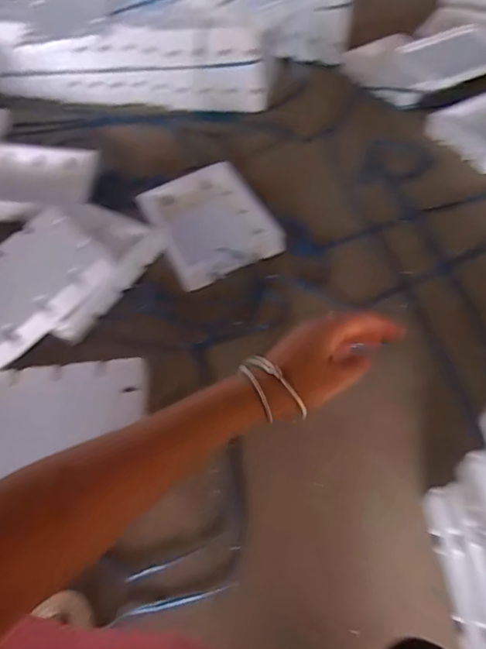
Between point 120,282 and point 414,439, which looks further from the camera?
point 120,282

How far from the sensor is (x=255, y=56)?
1.345 m

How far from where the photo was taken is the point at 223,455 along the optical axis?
813 mm

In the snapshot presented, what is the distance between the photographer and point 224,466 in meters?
0.807

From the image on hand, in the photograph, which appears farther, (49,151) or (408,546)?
(49,151)

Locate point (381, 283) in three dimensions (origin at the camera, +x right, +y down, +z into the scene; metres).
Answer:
(0.326, -0.095, 1.060)

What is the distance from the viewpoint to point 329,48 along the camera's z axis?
151.7 cm

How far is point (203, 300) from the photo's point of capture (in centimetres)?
104.2

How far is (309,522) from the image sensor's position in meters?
0.803

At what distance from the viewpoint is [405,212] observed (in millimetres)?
1113

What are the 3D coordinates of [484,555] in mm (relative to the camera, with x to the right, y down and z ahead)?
(321, 306, 599)

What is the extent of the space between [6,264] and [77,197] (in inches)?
15.18

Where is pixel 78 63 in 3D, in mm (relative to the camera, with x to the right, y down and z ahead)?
(-534, -846, 1467)

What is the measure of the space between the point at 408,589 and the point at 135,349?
27.03 inches

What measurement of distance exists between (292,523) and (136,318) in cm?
54.9

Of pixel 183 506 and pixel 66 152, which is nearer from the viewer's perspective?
pixel 183 506

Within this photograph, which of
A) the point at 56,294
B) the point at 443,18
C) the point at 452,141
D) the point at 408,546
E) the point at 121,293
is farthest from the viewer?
the point at 443,18

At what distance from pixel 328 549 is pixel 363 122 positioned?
4.017 feet

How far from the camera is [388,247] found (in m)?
1.089

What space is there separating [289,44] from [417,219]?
32.18 inches

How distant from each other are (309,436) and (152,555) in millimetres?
342

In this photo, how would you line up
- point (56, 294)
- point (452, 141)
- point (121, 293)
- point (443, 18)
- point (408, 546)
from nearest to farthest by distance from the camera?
point (408, 546)
point (56, 294)
point (121, 293)
point (452, 141)
point (443, 18)

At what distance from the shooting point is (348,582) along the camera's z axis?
74.5 cm
